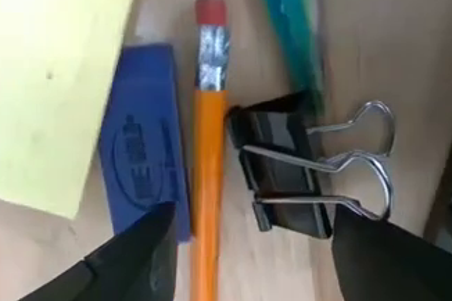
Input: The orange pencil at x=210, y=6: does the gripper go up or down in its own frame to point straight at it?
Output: up
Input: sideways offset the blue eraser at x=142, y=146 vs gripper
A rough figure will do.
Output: 0.03 m to the left
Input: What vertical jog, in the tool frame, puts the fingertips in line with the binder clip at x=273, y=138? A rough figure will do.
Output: 0.02 m up
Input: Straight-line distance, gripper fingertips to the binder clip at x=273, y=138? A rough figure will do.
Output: 0.02 m
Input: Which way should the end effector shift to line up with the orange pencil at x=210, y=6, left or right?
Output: left
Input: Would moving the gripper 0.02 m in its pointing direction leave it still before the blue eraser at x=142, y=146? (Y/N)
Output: N
